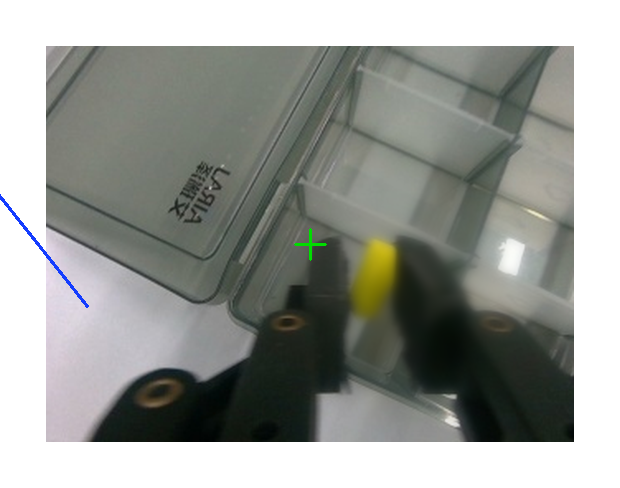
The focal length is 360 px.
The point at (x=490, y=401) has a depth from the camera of 5.2cm.
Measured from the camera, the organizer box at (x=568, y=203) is 14.2cm away.
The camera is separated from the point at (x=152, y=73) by 17.9cm.
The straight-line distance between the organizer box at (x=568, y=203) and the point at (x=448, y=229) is 5.0cm.
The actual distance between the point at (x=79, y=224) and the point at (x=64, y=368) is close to 6.0cm.
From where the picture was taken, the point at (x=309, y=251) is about 15.9cm away.
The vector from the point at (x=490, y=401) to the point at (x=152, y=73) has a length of 19.6cm.
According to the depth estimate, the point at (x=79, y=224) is 16.3cm from the camera.
